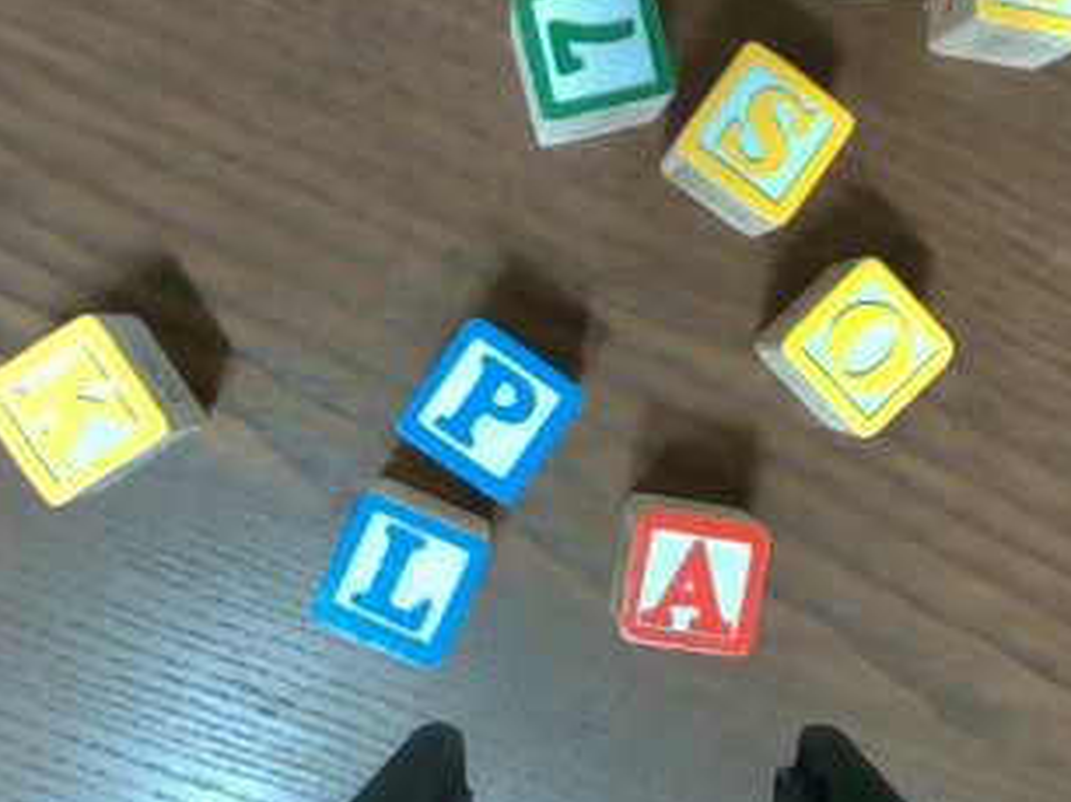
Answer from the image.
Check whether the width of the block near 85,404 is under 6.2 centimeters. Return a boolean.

True

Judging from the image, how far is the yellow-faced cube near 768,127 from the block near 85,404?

16 centimeters

